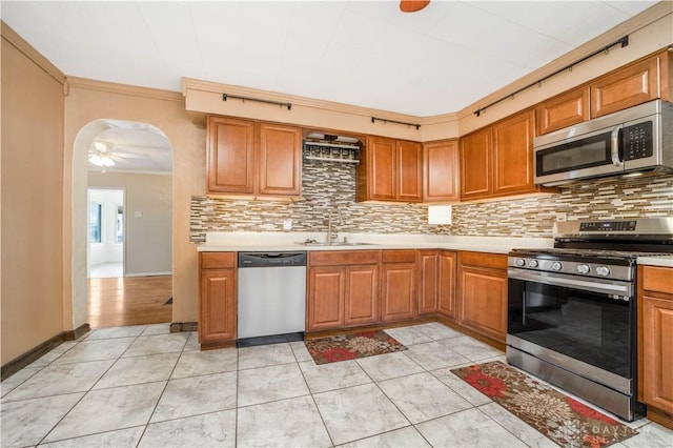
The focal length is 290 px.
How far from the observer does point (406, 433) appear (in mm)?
1551

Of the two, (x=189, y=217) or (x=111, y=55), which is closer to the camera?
(x=111, y=55)

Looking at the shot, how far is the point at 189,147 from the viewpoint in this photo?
3.12 meters

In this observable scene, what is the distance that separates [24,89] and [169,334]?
242 cm

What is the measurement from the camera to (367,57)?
7.90 ft

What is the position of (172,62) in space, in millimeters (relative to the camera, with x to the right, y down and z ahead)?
(-1404, -1386, 2500)

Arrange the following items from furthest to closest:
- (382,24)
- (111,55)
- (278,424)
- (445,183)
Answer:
(445,183), (111,55), (382,24), (278,424)

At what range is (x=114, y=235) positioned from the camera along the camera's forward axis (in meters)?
9.05

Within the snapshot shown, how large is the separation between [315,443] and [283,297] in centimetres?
143

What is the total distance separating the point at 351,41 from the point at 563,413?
9.30ft

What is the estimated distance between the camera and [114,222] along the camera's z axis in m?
9.04

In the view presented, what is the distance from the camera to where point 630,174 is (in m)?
2.02

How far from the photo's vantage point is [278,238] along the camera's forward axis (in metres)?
3.36

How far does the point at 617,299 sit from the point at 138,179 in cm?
803

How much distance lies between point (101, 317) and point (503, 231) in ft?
15.8

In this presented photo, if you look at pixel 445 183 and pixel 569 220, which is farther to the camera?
pixel 445 183

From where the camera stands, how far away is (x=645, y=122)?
6.19ft

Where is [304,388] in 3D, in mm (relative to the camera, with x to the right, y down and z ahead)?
(-218, 1119, 1979)

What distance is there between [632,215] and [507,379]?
1527 mm

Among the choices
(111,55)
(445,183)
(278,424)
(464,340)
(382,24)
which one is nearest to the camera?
(278,424)

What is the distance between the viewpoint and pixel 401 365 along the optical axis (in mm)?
2340

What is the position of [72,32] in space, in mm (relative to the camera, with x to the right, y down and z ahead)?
(-1951, -1416, 2148)

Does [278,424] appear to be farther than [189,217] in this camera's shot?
No
